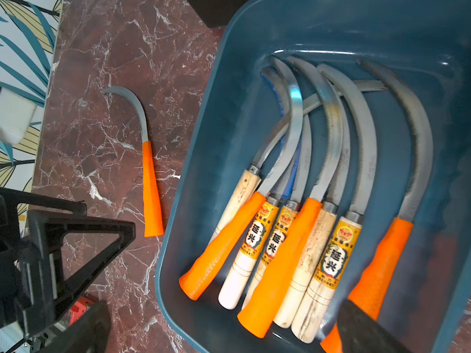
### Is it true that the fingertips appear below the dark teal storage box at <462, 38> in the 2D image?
Yes.

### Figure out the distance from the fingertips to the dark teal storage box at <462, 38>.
28.3 cm.

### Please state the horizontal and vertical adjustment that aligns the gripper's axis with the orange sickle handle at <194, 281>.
3.4 cm left / 13.5 cm down.

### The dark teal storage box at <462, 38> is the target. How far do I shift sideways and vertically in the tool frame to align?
20.5 cm right / 10.4 cm up.

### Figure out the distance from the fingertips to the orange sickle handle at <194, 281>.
19.4 cm.

